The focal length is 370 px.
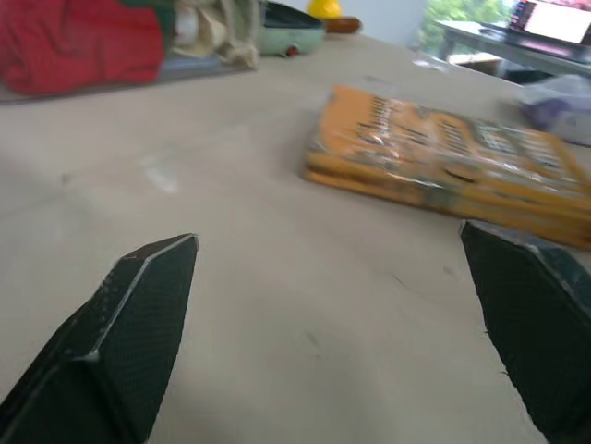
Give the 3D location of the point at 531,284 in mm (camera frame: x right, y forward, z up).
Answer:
(46, 70, -12)

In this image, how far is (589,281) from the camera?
0.063 meters

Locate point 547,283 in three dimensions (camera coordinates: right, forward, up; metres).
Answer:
(0.046, 0.066, -0.011)

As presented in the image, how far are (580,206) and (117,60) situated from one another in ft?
1.323

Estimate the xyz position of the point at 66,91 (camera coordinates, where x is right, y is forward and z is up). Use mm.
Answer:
(-200, 315, 116)

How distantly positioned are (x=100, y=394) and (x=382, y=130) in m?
0.298

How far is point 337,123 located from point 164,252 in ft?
0.856

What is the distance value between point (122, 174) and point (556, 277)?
0.843 ft

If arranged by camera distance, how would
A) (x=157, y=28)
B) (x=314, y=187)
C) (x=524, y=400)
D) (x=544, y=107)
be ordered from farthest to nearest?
(x=544, y=107)
(x=157, y=28)
(x=314, y=187)
(x=524, y=400)

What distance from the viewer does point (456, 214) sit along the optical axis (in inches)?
10.51

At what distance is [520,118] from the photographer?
0.502 meters

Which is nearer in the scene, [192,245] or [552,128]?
[192,245]

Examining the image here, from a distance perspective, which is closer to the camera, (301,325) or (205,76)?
(301,325)

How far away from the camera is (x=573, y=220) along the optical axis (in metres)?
0.253

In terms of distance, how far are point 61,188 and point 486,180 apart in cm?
29.5

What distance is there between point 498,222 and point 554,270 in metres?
0.222

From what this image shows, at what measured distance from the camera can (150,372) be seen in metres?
0.069

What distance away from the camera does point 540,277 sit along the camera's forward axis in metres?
0.068

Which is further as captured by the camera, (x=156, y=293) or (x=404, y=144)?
(x=404, y=144)

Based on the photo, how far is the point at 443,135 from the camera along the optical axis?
325 millimetres

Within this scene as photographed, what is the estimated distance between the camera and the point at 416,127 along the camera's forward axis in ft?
1.082

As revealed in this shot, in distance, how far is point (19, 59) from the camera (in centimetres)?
28.7

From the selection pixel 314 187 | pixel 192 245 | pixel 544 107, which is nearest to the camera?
pixel 192 245
